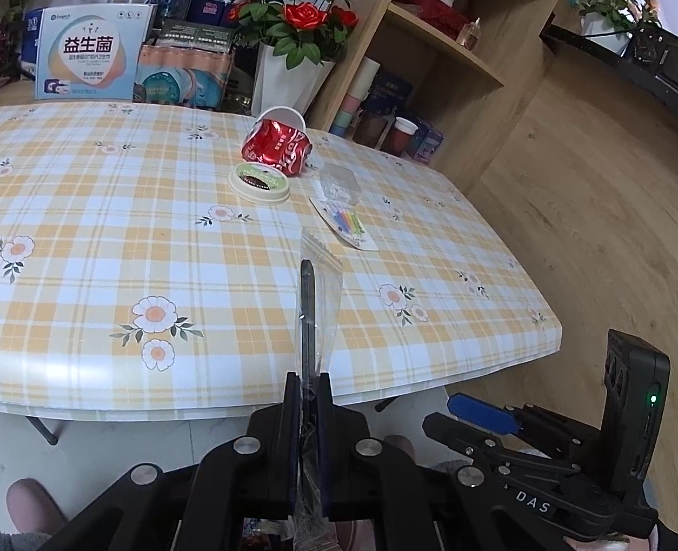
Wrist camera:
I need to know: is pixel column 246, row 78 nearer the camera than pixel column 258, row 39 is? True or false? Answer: False
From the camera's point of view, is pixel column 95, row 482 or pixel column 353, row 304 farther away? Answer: Pixel column 95, row 482
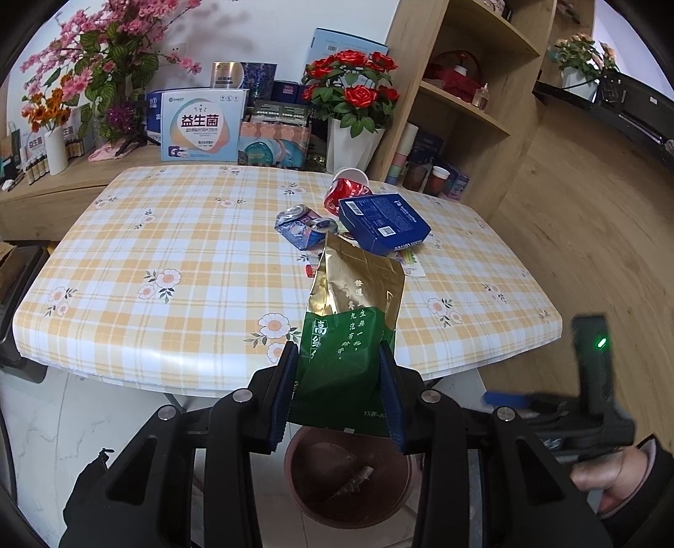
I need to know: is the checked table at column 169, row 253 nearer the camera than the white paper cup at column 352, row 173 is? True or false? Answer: True
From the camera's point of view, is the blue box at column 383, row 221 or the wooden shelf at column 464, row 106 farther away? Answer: The wooden shelf
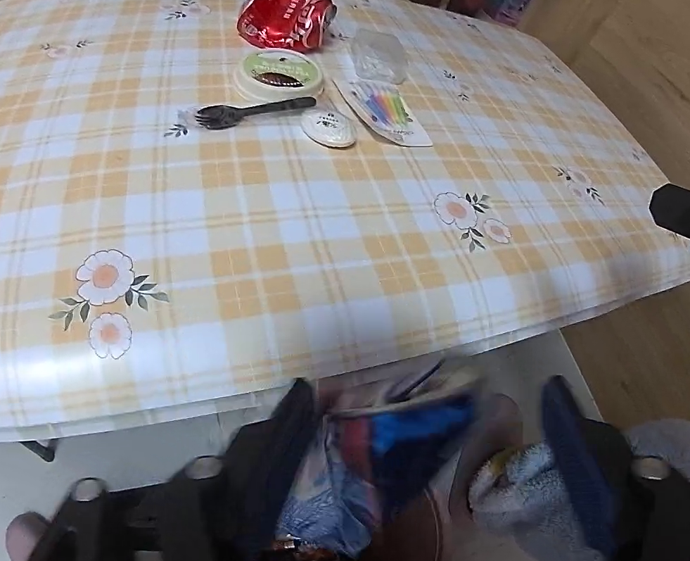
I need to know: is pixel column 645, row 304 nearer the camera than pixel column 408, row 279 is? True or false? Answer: False
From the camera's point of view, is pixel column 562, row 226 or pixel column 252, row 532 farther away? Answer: Pixel column 562, row 226
